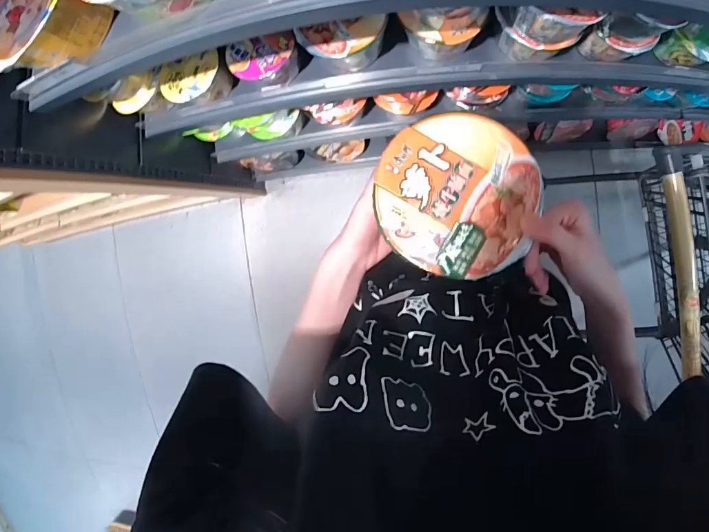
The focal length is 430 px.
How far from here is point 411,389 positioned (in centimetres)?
26.2

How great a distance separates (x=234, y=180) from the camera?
1142mm

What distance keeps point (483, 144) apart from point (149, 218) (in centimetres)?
134.7

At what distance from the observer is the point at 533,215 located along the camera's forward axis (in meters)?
0.309

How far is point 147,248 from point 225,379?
1.254 m

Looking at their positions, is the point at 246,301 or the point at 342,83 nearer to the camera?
the point at 342,83

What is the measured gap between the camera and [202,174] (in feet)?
3.086

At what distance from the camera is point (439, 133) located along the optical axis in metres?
0.322

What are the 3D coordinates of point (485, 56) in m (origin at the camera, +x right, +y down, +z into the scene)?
(0.193, -0.325, 0.574)

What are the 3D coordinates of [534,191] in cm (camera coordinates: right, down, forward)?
(14.1, -6.0, 31.0)

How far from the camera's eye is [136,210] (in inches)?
49.29

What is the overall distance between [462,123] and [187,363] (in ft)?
4.564

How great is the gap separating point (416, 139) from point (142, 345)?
1.412 m

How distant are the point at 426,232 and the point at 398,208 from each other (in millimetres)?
28

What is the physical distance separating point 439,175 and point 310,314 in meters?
0.186

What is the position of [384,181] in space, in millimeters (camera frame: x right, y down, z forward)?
(22, -66, 326)

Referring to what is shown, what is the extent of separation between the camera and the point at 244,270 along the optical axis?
1.382m

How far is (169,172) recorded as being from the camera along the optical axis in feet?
2.688

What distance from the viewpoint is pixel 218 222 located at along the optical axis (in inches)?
54.05
